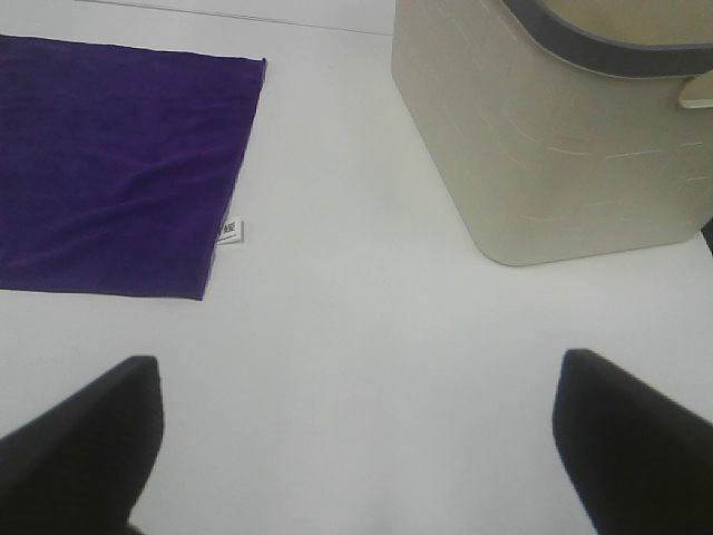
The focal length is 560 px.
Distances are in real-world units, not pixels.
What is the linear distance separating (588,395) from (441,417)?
0.916 ft

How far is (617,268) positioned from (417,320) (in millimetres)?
178

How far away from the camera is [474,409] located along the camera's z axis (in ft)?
1.23

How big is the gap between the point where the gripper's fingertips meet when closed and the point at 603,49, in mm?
261

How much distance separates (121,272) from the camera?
425 millimetres

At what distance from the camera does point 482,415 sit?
0.37 m

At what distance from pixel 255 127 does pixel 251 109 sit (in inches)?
0.91

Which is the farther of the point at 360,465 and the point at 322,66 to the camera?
the point at 322,66

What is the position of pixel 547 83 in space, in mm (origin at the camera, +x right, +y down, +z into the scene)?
(111, -97, 328)

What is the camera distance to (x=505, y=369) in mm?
397

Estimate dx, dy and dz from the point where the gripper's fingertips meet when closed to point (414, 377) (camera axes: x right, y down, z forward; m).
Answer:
(0.040, 0.059, 0.268)

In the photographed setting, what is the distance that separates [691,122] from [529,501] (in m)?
0.25

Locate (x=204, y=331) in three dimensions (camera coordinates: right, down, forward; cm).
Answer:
(-11.0, 6.0, 40.3)

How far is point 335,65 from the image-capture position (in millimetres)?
624

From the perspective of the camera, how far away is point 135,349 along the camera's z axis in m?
0.39

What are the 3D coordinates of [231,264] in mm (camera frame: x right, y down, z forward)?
(-100, 13, 442)

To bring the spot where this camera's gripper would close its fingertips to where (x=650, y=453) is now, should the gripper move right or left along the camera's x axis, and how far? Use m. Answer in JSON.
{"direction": "right", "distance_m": 0.045}

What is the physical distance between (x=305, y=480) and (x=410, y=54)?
39.0 centimetres

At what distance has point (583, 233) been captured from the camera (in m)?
0.43

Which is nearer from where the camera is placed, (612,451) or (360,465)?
(612,451)

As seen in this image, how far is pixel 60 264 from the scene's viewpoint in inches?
16.78

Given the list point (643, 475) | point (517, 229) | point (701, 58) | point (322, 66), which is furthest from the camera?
point (322, 66)

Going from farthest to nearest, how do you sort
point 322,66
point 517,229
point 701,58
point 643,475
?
point 322,66, point 517,229, point 701,58, point 643,475

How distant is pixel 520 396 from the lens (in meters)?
0.38

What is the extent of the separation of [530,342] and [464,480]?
117mm

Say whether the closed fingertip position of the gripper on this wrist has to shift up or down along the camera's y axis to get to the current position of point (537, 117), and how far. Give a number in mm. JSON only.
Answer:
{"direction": "up", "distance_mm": 112}

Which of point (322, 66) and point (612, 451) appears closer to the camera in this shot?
point (612, 451)
